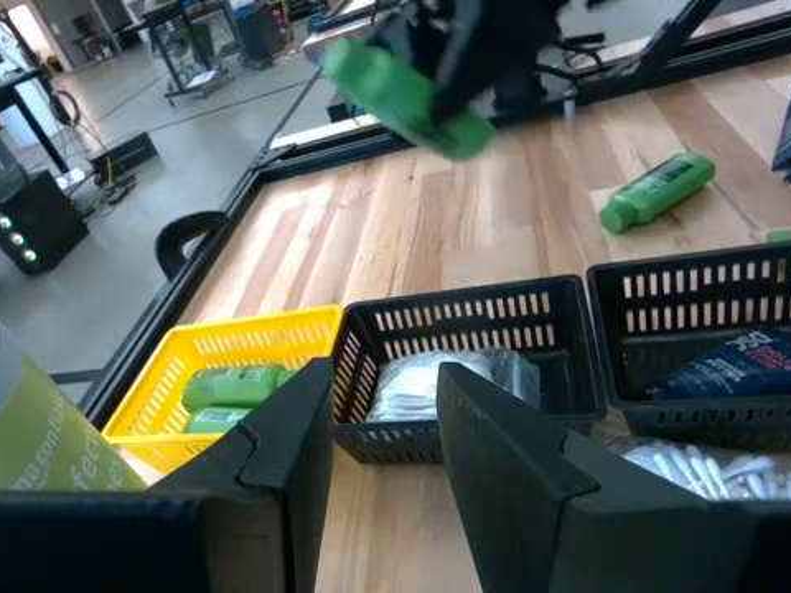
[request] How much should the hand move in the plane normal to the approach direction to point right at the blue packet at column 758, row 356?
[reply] Right by 21.0cm, down by 6.8cm
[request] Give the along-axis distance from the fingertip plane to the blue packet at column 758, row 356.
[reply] 15.7cm
